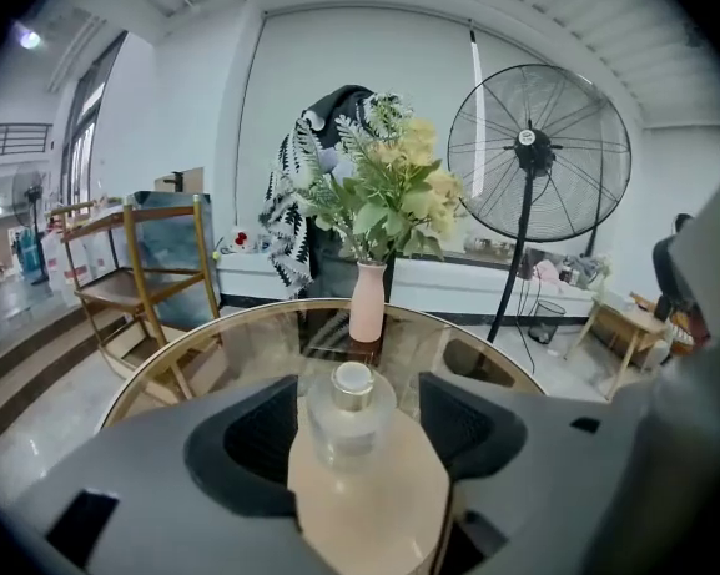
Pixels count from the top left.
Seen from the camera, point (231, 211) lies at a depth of 44.5 inches.
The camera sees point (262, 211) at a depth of 25.2 inches.
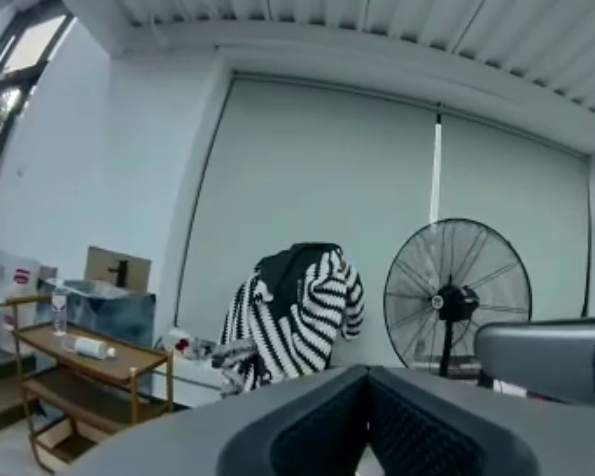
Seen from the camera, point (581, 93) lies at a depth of 50.6 inches.
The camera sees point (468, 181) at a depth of 67.6 inches.
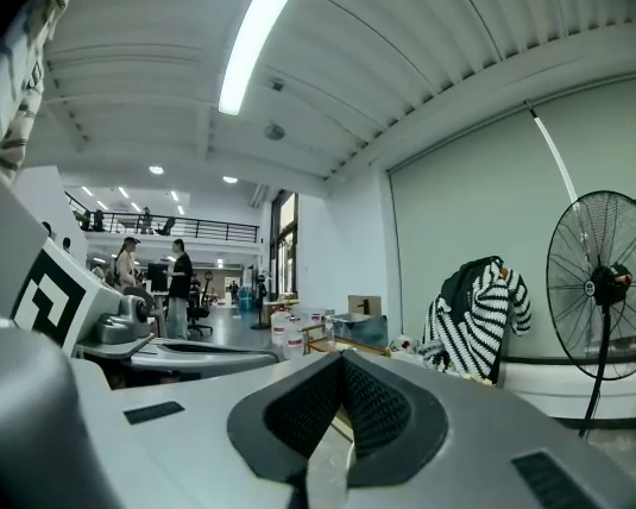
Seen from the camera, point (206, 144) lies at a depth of 68.5 inches.
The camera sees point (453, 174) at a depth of 54.0 inches.
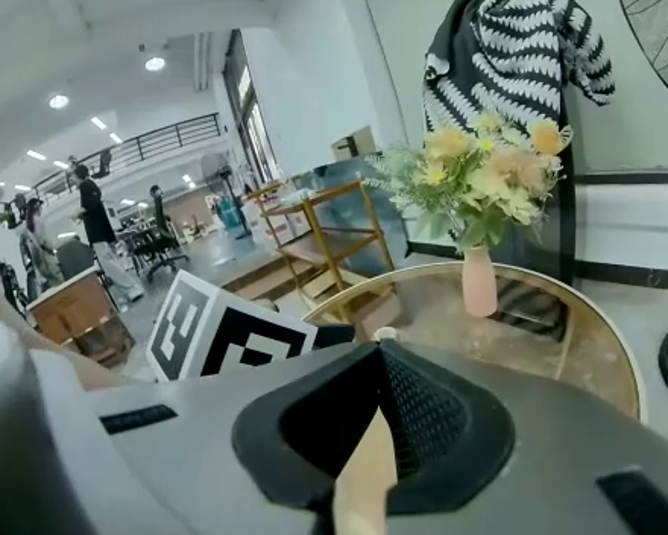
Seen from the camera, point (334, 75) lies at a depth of 54.4 inches.
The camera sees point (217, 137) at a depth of 221.5 inches.
